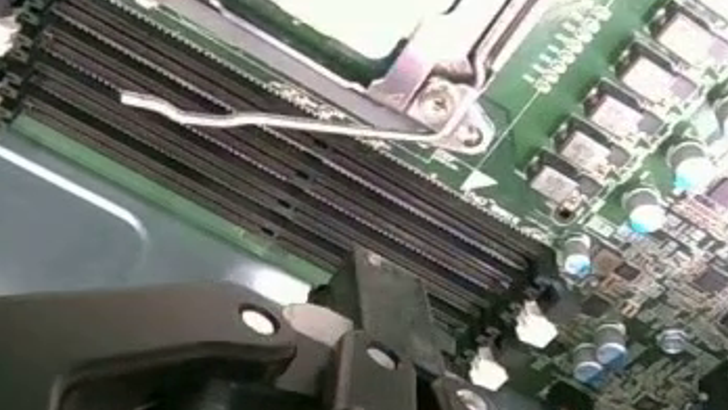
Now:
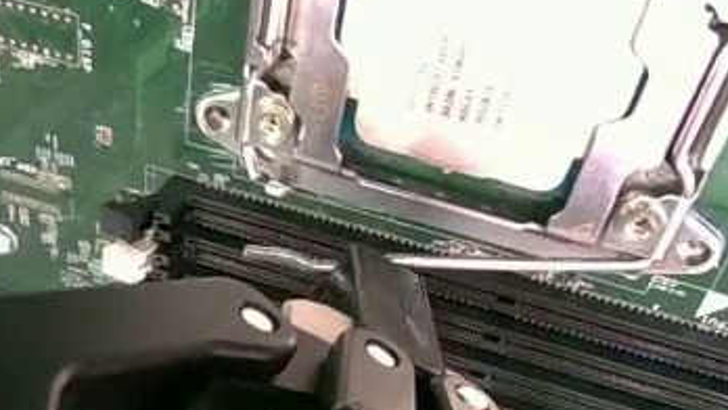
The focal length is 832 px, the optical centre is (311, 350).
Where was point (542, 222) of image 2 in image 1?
[364, 85]
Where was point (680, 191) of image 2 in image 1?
[473, 84]
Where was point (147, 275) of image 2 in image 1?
[6, 52]
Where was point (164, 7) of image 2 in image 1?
out of view
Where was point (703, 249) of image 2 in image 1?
[478, 135]
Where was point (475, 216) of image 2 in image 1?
[313, 67]
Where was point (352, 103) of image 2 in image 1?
out of view
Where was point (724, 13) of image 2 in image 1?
out of view
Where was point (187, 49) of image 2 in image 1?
out of view
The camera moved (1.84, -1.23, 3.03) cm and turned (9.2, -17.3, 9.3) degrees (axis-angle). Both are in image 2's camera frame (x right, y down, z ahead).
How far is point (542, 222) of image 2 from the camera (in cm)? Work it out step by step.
Match in image 1: (364, 85)
Lens distortion: small
With the camera's turn undone = (364, 85) rotated by (-9.2, 17.3, -9.3) degrees = (586, 190)
Disparity in x = 586 - 542 = 44 px
Pixels from centre = 586 - 311 = 275 px
Depth = (focal length * move right - pixels from centre * move ahead) / disparity = (832 * 1.84 - 275 * 3.03) / 44 = (1530.88 - 833.25) / 44 = 697.63 / 44 = 15.9 cm
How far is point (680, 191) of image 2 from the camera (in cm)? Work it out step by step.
Match in image 1: (473, 84)
Lens distortion: small
With the camera's turn undone = (473, 84) rotated by (-9.2, 17.3, -9.3) degrees = (705, 161)
Disparity in y = 161 - 191 = -30 px
Pixels from centre = 161 - 350 = -189 px
Depth = (focal length * move down - pixels from centre * move ahead) / disparity = (832 * (-1.23) - (-189) * 3.03) / (-30) = (-1023.36 - (-572.67)) / (-30) = -450.69 / (-30) = 15.0 cm
